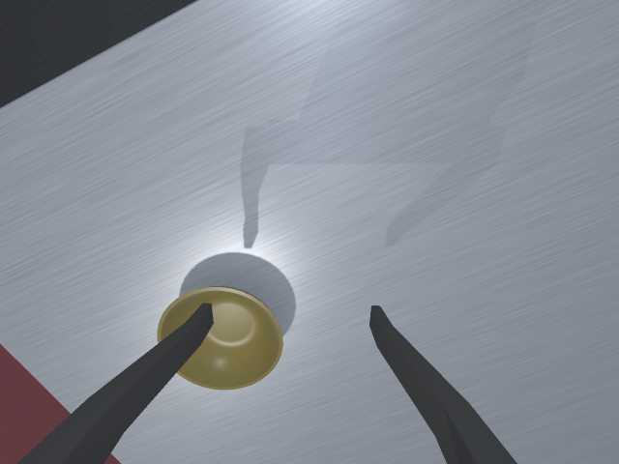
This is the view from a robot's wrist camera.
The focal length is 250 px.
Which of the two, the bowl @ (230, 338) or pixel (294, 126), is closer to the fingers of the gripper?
bowl
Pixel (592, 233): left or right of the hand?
right
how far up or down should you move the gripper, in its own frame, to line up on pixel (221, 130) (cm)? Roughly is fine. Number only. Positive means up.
12
